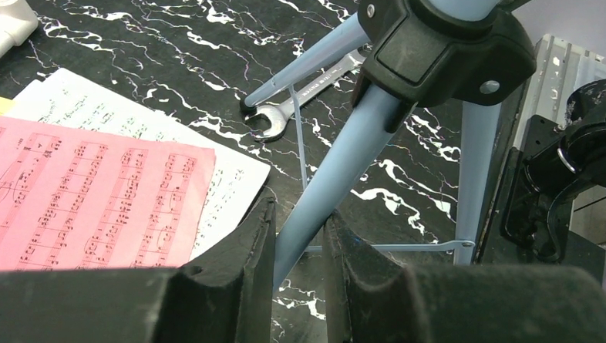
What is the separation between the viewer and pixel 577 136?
0.310 metres

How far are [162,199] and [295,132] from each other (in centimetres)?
16.8

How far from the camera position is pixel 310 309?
315 mm

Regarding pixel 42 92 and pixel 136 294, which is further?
pixel 42 92

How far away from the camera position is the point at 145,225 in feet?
1.085

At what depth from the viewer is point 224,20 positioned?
482mm

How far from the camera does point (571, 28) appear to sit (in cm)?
52.3

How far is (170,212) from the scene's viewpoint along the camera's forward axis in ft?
1.109

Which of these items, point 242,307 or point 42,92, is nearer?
point 242,307

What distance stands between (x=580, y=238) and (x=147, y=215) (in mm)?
483

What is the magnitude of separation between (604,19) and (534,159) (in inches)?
11.71

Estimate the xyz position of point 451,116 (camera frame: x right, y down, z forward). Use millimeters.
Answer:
(200, -74, 447)

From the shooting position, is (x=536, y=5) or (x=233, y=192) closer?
(x=233, y=192)

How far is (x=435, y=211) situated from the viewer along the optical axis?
0.378 m

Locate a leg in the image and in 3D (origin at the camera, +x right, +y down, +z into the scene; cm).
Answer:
[323, 175], at (0.7, 0.1, 12.1)

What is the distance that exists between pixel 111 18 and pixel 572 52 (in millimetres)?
714

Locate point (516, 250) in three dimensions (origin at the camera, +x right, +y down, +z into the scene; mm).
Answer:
(238, 89, 368)

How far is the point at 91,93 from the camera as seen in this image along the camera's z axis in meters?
0.394
